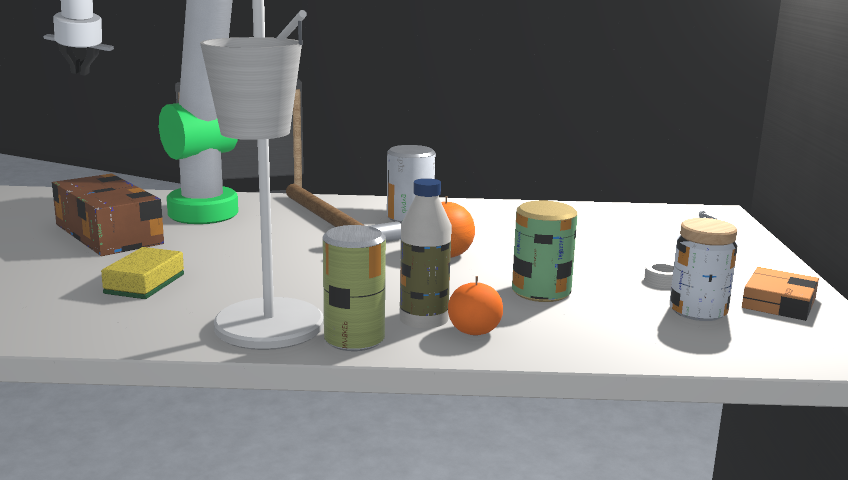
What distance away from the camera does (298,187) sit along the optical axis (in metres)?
1.471

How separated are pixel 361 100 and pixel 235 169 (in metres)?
1.371

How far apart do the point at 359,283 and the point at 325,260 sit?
44mm

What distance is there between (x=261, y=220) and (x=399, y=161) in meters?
0.429

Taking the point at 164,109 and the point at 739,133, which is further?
the point at 739,133

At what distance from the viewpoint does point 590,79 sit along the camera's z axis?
12.542 feet

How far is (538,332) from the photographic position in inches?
39.46

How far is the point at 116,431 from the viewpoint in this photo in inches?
97.62

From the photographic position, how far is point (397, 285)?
44.49 inches

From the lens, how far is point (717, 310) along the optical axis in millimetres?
1035

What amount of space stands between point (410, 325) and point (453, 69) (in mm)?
3205

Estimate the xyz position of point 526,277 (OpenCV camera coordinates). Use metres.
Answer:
(0.124, 0.045, 1.083)

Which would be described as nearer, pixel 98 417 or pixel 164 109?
pixel 164 109

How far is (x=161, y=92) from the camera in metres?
4.881

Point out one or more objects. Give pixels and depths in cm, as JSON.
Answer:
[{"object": "can", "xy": [404, 174], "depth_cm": 135.2}, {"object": "sponge", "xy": [142, 272], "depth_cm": 106.4}]

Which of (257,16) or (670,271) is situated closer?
(257,16)

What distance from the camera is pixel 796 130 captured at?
1.351m

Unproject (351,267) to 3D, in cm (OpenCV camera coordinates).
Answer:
(-7.4, 2.8, 91.1)
